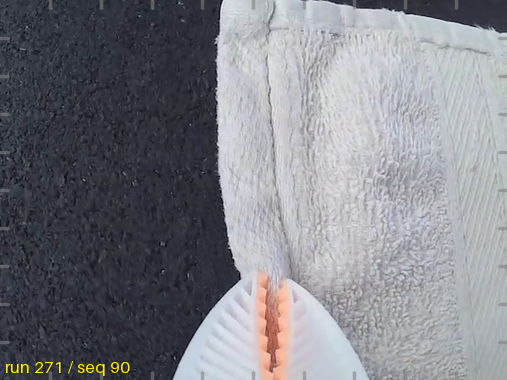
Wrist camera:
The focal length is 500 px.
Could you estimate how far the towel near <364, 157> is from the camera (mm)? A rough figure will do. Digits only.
122
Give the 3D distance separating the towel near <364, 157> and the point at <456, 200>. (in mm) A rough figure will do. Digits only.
31
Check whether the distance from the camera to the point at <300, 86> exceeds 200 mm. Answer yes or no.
No.
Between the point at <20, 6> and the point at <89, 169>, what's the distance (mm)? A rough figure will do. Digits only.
56
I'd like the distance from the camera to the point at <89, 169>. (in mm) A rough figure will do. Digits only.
113
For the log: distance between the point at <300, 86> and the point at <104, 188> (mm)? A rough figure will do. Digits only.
55
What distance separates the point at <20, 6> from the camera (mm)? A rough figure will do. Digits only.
117
